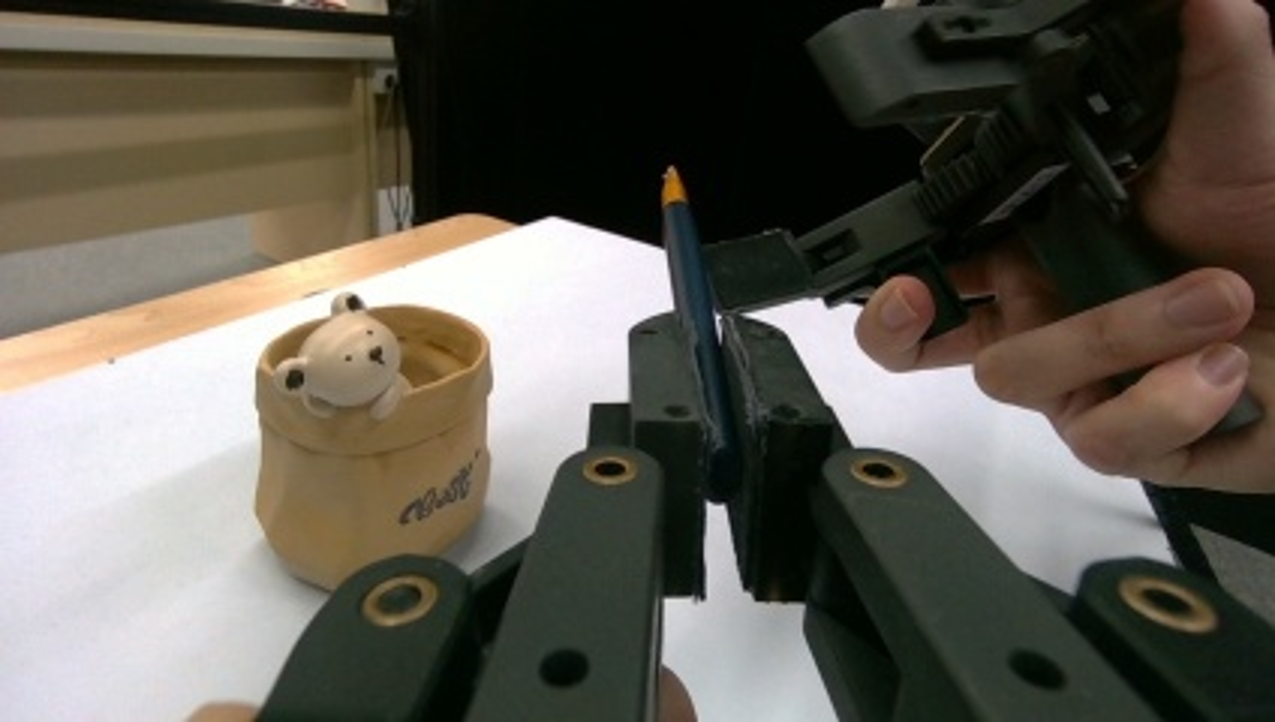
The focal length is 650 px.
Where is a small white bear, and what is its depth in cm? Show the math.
Location: (344, 368)
Edge pixels: (314, 412), (386, 328)
Span in pixels = √((386 - 314)² + (412 - 328)²) = 111 px
Real span ≈ 3.3 cm
Distance from the camera = focal length × real span / span in pixels = 650 × 3.3 / 111 = 19.3 cm
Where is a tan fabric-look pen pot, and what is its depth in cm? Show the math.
Location: (368, 485)
Edge pixels: (263, 448), (485, 448)
Span in pixels = 485 - 263 = 222 px
Real span ≈ 7.3 cm
Distance from the camera = focal length × real span / span in pixels = 650 × 7.3 / 222 = 21.4 cm
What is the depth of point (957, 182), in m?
0.196
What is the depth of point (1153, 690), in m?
0.053
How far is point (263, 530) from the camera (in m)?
0.227
